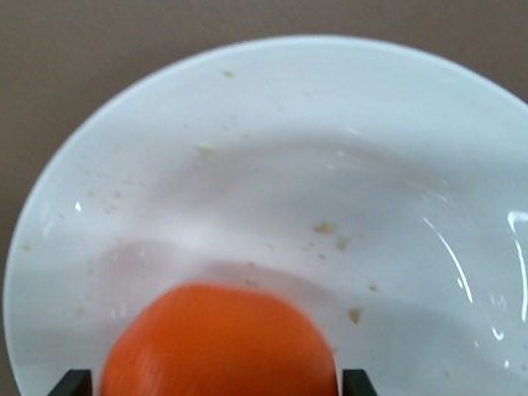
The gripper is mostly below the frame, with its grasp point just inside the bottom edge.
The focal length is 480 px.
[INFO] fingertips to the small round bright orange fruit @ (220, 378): 3.4 centimeters
